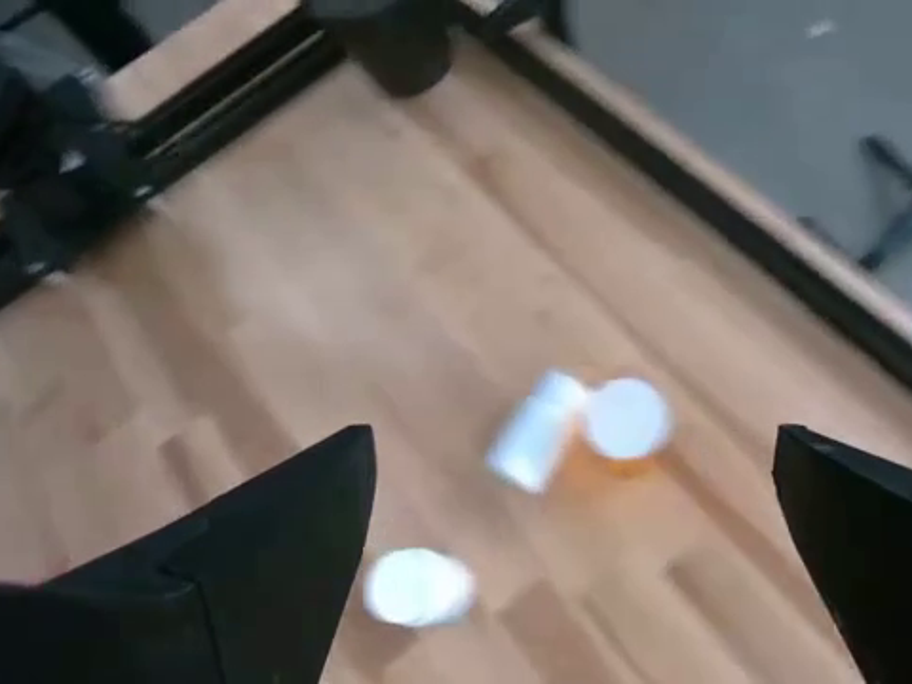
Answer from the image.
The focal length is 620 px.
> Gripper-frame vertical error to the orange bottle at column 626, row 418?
Down: 9.9 cm.
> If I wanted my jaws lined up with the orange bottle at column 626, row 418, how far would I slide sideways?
Right: 4.2 cm.
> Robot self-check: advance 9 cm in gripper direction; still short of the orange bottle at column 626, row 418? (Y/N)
Y.
